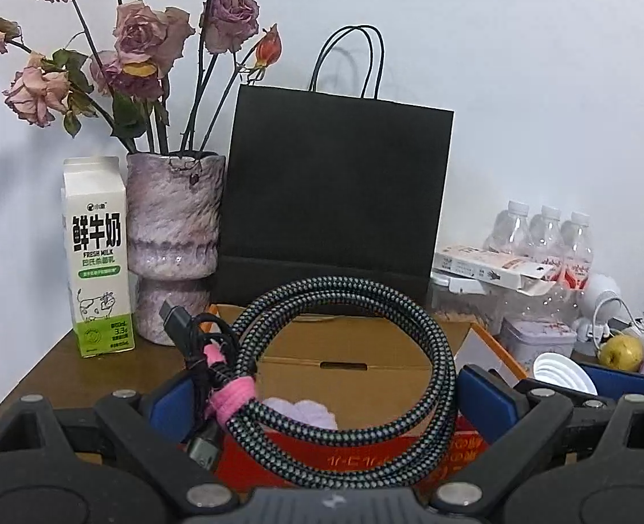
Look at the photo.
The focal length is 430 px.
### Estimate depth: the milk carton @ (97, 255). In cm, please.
roughly 43.6 centimetres

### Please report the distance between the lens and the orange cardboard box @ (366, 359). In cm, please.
roughly 52.1 centimetres

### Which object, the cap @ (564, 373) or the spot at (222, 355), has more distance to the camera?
the cap @ (564, 373)

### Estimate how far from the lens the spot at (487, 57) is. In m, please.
roughly 0.546 metres

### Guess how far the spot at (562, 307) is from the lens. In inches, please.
roughly 23.8 inches

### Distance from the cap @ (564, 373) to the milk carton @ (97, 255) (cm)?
roughly 45.6 centimetres

